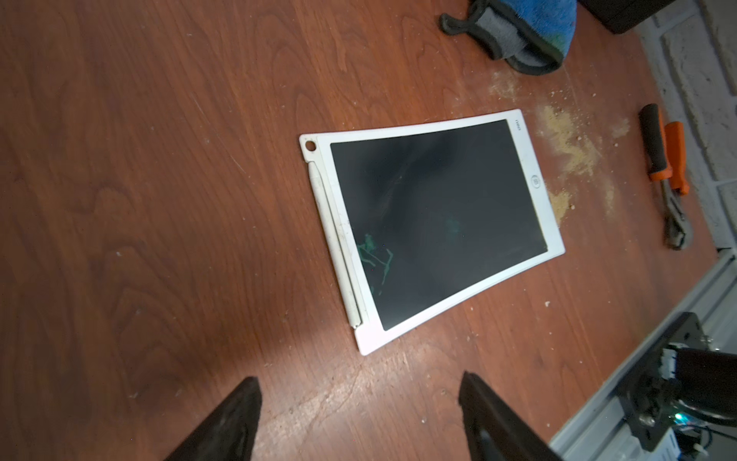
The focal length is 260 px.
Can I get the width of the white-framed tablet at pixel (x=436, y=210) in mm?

about 153 mm

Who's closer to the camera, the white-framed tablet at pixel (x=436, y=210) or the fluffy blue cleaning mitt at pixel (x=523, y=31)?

the white-framed tablet

